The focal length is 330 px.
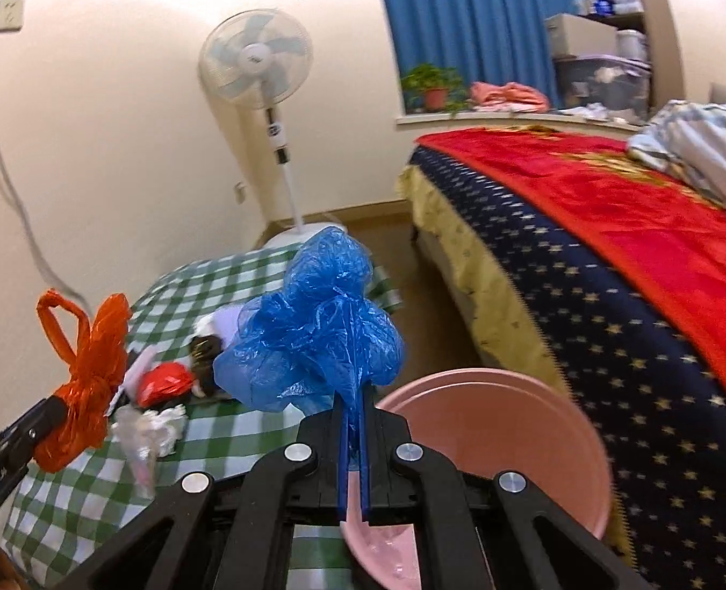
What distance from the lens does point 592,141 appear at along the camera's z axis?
77.2 cm

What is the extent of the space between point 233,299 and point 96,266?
11.88 inches

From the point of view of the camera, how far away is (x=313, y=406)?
117mm

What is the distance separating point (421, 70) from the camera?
1470 millimetres

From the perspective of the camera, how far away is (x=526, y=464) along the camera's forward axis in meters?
0.319

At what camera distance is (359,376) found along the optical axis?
0.107m

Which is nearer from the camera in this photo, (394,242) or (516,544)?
(516,544)

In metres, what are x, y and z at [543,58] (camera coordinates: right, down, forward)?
(1.290, -1.685, 1.633)

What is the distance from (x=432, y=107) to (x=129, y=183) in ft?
5.084

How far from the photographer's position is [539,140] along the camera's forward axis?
0.773m

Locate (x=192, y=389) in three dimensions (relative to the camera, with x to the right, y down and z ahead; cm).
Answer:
(-20.3, 11.1, 34.6)

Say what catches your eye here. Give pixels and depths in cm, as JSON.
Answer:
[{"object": "blue plastic bag", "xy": [315, 321], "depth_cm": 11.7}, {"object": "pink bin", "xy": [503, 386], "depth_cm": 32.3}]

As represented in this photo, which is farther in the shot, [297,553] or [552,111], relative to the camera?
[552,111]

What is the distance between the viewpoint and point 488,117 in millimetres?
1403

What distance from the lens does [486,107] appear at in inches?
57.26

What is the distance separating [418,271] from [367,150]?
2.306 ft

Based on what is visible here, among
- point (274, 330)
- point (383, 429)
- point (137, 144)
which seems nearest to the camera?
point (383, 429)

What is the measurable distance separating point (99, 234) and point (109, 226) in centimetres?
3.8
